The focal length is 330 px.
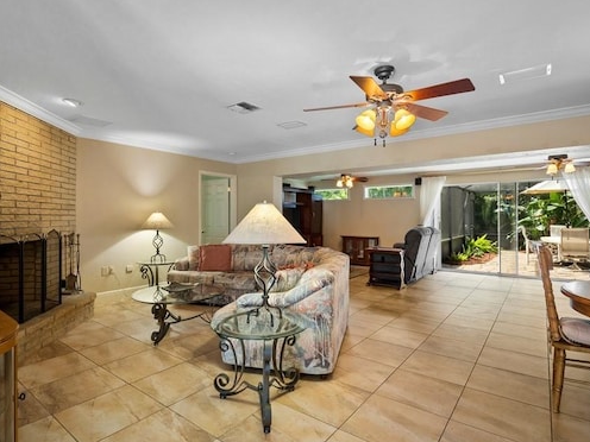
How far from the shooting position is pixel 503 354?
3179mm

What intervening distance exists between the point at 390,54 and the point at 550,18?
98 centimetres

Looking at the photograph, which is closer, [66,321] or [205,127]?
[66,321]

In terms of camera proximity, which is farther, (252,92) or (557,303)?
(557,303)

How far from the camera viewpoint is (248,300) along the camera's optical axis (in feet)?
8.72

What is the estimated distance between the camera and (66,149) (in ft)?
13.9

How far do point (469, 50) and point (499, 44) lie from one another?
191 millimetres

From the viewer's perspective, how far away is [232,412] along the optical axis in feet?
7.14

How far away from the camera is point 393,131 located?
2829 mm

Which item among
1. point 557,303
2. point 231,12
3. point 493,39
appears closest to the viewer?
point 231,12

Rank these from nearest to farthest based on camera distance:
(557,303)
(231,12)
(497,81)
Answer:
(231,12)
(497,81)
(557,303)

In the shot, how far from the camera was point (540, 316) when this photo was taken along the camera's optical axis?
4349 mm

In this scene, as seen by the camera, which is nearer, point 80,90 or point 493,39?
point 493,39

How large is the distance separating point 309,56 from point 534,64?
1.88 m

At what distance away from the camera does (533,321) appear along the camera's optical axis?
13.7 ft

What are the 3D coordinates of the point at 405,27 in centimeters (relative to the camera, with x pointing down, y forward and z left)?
(-130, 221, -73)

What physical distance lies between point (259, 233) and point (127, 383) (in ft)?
5.33

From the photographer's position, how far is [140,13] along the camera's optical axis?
199cm

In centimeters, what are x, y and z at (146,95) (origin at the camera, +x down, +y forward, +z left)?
(-129, 330, 153)

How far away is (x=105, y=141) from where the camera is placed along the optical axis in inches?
187

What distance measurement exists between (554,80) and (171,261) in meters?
5.53

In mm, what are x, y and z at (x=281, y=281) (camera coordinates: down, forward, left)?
(557, 3021, 133)

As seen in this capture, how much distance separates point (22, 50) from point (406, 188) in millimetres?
7599
